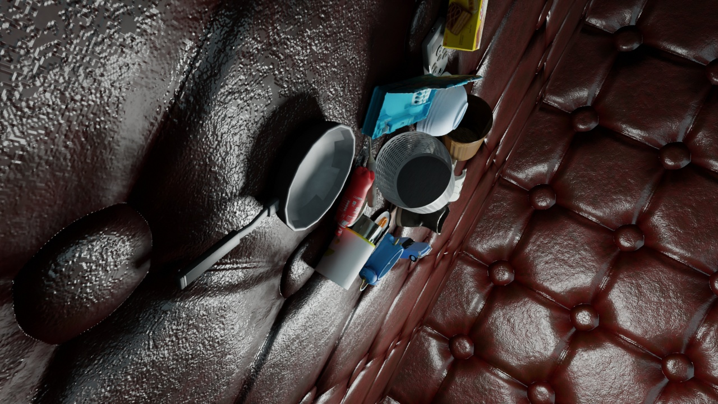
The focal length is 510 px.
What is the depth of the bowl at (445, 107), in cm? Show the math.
Edge pixels: (461, 84), (430, 135)
Physical span across the view ≈ 13.5 cm
Span in pixels = √((461 − 430)² + (135 − 84)²) = 60 px
Depth = focal length × physical span ÷ span in pixels = 510 × 13.5 ÷ 60 = 114.8 cm
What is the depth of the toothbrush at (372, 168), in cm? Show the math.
Edge pixels: (370, 137), (371, 207)
Physical span across the view ≈ 13.8 cm
Span in pixels = √((371 − 370)² + (207 − 137)²) = 70 px
Depth = focal length × physical span ÷ span in pixels = 510 × 13.8 ÷ 70 = 100.5 cm
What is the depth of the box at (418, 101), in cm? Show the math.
Edge pixels: (365, 118), (482, 77)
Physical span across the view ≈ 22.9 cm
Span in pixels = √((482 − 365)² + (118 − 77)²) = 124 px
Depth = focal length × physical span ÷ span in pixels = 510 × 22.9 ÷ 124 = 94.2 cm
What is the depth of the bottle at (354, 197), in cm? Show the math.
Edge pixels: (366, 167), (337, 236)
Physical span across the view ≈ 14.3 cm
Span in pixels = √((366 − 337)² + (236 − 167)²) = 75 px
Depth = focal length × physical span ÷ span in pixels = 510 × 14.3 ÷ 75 = 97.2 cm
